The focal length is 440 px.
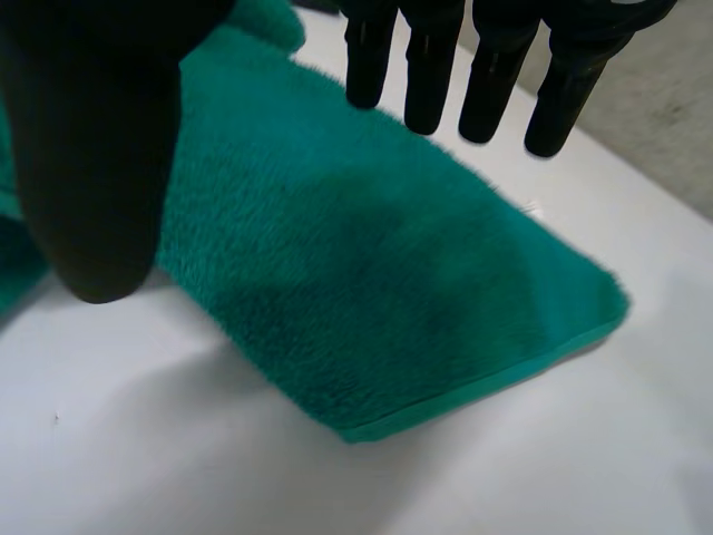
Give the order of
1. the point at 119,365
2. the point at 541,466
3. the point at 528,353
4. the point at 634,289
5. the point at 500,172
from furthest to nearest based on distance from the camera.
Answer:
the point at 500,172, the point at 634,289, the point at 528,353, the point at 541,466, the point at 119,365

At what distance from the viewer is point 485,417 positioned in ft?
0.625

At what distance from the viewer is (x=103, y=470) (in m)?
0.127

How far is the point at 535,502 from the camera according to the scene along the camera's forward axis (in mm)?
170

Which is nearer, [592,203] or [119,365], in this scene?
[119,365]

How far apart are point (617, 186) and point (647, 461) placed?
35.8cm

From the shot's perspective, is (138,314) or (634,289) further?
(634,289)

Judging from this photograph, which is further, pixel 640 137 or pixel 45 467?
pixel 640 137

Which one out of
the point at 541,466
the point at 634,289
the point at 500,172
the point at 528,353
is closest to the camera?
the point at 541,466

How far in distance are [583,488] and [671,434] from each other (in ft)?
0.263

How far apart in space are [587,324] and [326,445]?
0.578 feet

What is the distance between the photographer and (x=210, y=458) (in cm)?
14.0

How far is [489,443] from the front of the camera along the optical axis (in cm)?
18.2

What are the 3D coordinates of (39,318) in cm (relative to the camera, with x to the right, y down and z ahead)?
(-11.0, 1.9, 15.2)

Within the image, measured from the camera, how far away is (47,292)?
6.26 inches

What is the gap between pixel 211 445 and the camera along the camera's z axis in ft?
0.470

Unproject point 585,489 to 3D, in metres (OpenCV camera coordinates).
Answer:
(0.098, 0.095, 0.183)

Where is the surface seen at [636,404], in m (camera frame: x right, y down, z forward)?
(0.152, 0.075, 0.232)

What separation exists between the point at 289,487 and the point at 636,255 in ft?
1.150

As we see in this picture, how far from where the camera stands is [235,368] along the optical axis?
0.165 metres

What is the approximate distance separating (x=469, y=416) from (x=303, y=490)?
0.264 feet

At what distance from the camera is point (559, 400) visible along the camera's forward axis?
0.701 ft

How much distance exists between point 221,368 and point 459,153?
0.944ft
